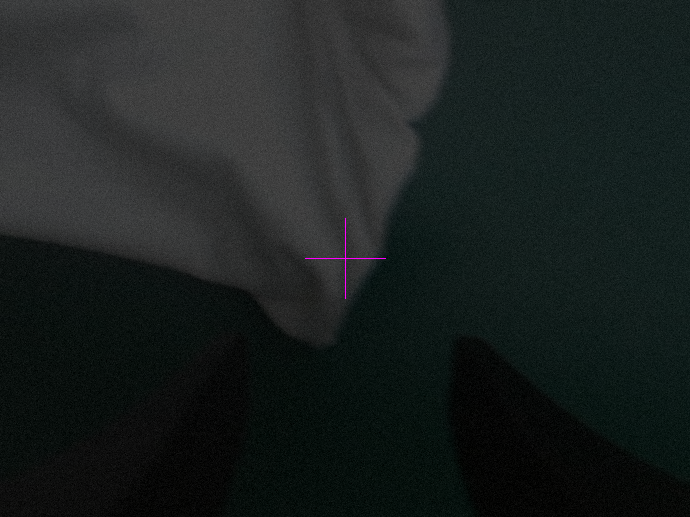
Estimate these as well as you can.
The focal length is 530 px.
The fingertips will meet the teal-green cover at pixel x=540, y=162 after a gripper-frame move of 6.5 centimeters right, 3.2 centimeters up and 7.4 centimeters forward.
